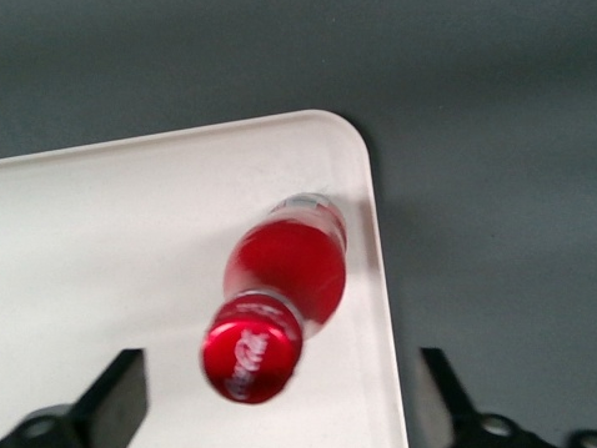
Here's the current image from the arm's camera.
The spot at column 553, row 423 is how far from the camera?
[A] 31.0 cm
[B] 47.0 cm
A
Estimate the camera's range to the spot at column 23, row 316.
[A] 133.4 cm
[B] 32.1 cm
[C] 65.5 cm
B
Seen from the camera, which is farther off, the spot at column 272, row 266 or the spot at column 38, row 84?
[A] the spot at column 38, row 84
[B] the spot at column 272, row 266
A
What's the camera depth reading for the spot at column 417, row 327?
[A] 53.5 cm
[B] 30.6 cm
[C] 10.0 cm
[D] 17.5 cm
B
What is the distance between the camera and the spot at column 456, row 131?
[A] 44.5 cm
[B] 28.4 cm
B
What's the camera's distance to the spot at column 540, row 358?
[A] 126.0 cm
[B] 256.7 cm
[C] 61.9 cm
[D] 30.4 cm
D
